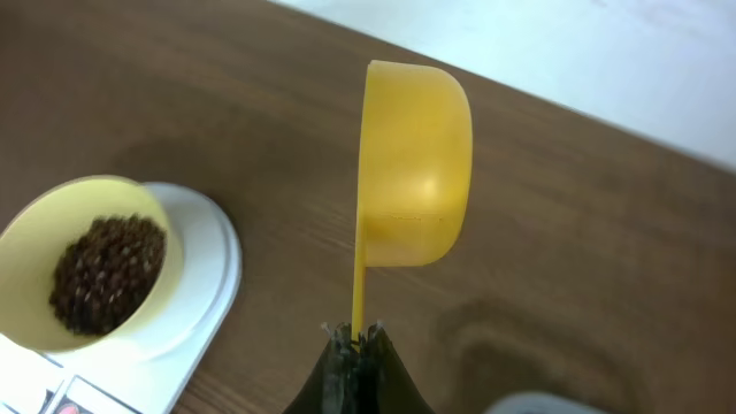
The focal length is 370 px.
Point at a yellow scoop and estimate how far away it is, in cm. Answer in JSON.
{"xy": [415, 161], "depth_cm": 10.9}
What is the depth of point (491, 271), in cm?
33.0
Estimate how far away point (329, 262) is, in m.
0.332
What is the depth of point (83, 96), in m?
0.401
